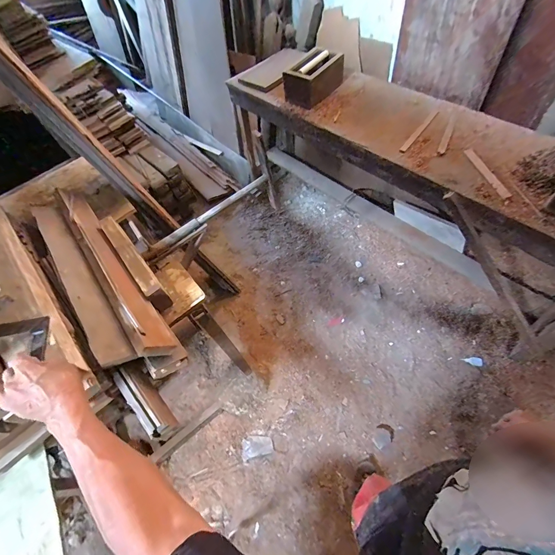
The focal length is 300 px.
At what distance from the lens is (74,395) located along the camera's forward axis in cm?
42.6

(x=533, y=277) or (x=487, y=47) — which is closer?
(x=487, y=47)

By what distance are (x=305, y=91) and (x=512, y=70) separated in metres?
0.756

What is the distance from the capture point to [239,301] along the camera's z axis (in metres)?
1.656

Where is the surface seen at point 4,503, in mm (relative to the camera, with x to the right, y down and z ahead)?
(-493, 408, 548)

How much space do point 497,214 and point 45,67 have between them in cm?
215.8

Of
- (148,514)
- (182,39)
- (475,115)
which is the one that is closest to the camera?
(148,514)

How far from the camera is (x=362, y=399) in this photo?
1.356 meters

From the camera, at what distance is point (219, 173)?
83.73 inches

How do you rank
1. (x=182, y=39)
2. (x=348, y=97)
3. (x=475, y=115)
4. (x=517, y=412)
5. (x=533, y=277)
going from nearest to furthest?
(x=517, y=412), (x=475, y=115), (x=348, y=97), (x=533, y=277), (x=182, y=39)

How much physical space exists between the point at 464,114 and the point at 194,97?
5.955 feet

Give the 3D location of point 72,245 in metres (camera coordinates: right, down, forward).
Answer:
(-0.541, -0.083, 0.801)

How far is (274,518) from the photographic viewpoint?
116.8cm

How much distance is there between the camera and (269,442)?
1305mm

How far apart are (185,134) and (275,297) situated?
1669 mm

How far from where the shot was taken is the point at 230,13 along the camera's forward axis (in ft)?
5.320

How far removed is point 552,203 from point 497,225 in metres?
0.137

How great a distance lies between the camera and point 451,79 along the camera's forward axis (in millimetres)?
1149

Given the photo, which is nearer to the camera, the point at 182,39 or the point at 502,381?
the point at 502,381

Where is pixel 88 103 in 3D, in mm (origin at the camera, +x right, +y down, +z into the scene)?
(-961, -889, 1550)

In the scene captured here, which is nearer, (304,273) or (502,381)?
(502,381)

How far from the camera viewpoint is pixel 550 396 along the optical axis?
123.3cm

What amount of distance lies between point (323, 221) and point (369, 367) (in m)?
0.917
